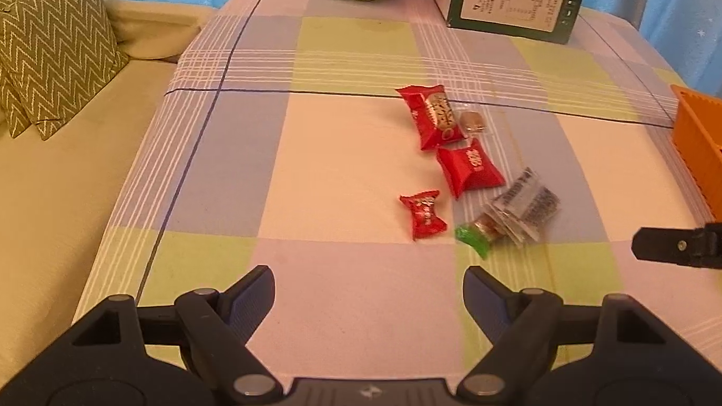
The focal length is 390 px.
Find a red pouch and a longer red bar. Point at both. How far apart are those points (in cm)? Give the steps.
Red pouch: at (468, 166), depth ≈ 30.3 cm
Longer red bar: at (433, 116), depth ≈ 33.9 cm
Gap across the image ≈ 5.0 cm
Depth gap = 33.9 − 30.3 = 3.6 cm
Total distance = √(gap across the image² + depth gap²) = √(5.0² + 3.6²) = 6.2 cm
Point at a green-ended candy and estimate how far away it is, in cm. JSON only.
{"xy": [478, 234], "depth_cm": 28.2}
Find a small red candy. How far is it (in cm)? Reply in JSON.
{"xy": [423, 214], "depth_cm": 28.2}
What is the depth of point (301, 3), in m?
0.533
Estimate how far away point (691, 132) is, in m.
0.358
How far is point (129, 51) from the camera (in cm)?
100.5
